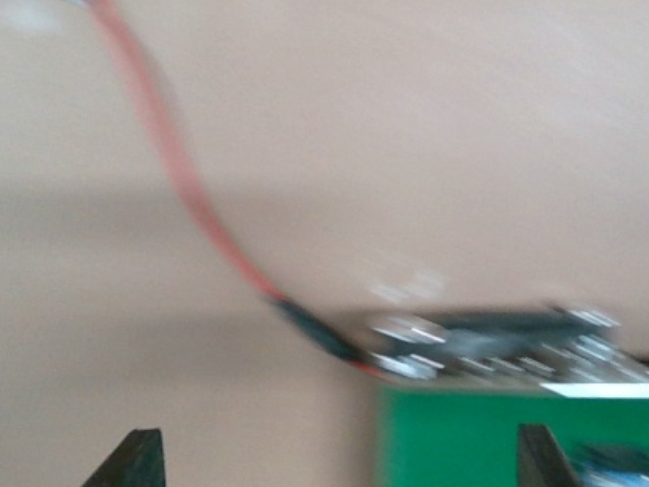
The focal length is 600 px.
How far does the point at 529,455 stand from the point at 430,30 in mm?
243

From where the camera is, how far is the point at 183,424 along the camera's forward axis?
0.361 m

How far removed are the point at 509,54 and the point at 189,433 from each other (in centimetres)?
28.2

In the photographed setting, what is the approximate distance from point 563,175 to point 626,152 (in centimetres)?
3.9

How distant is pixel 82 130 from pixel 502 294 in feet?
0.817

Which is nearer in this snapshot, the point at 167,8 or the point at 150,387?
the point at 167,8

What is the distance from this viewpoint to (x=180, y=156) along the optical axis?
0.331m

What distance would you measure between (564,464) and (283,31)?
0.854ft

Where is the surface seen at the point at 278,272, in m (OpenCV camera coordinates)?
(-0.025, 0.016, 0.342)

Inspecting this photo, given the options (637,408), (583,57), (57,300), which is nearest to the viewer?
(637,408)

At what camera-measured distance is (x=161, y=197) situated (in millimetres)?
336

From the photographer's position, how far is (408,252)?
0.337m

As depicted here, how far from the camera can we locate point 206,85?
32.3cm

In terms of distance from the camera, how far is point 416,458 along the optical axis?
0.943ft

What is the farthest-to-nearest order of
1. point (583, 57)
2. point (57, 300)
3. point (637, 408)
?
1. point (57, 300)
2. point (583, 57)
3. point (637, 408)

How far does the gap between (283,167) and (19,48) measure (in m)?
0.150

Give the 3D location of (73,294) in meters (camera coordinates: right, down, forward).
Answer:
(-0.138, 0.028, 0.348)

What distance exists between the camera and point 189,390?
1.170 ft

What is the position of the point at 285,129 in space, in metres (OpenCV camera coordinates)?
(-0.021, -0.062, 0.326)

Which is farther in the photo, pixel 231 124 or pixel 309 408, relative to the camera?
pixel 309 408

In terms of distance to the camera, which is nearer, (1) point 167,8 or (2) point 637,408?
(2) point 637,408

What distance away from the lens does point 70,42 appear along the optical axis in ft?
1.053

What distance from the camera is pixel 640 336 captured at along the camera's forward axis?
34.3 centimetres
